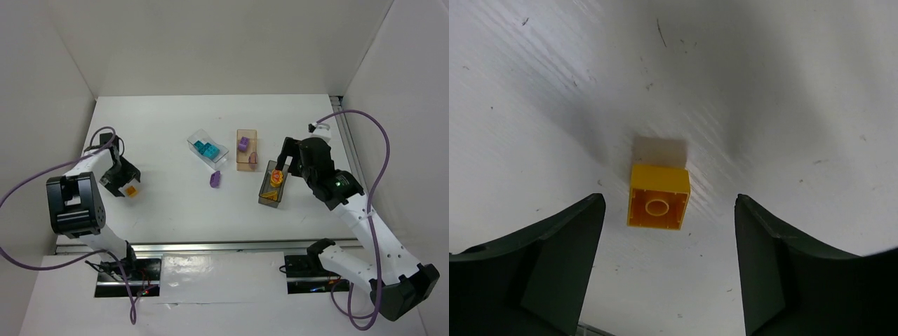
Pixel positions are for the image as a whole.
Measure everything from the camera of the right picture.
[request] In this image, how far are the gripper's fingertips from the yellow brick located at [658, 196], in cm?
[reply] Distance from the claw tips to the yellow brick located at [658, 196] is estimated at 0.4 centimeters.
